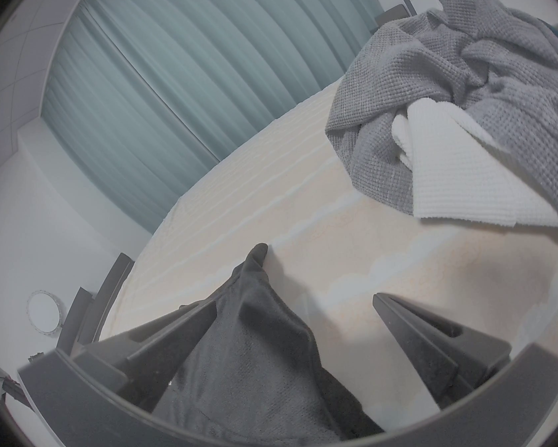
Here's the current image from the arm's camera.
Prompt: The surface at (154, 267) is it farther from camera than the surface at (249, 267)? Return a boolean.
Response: True

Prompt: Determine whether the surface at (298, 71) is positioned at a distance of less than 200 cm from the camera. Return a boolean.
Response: True

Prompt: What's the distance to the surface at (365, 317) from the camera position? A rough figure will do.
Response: Close to 8 cm.

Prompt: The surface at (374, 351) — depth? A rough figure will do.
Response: I'd say 7 cm.

